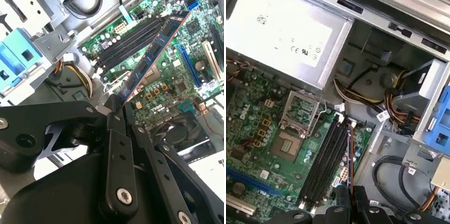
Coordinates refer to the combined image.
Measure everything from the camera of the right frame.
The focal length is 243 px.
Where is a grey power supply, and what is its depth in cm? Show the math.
Pixel: (278, 32)
Opposite edges: (234, 8), (336, 56)
Apparent size = √((336 - 234)² + (56 - 8)²) = 113 px
Actual size ≈ 11.4 cm
Distance from the camera = focal length · actual size / apparent size = 243 · 11.4 / 113 = 24.5 cm
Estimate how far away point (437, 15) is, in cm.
22.3
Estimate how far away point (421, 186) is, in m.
0.417
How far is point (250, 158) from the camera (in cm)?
39.3
